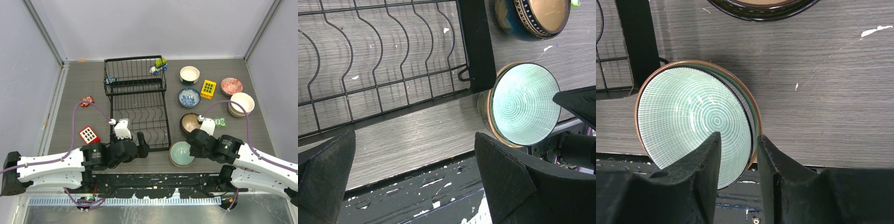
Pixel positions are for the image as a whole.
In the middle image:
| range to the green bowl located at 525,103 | 28.8 cm |
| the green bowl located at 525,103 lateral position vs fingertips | Right by 15.8 cm |
